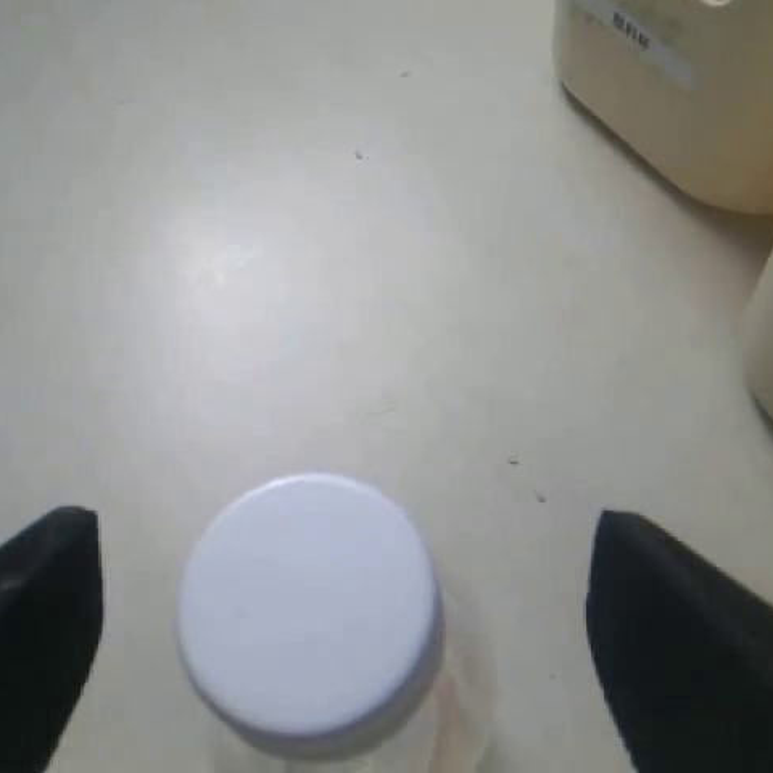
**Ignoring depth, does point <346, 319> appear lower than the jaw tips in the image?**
No.

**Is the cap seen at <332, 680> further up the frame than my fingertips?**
No.

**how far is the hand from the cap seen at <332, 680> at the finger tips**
Distance is 0.019 m.

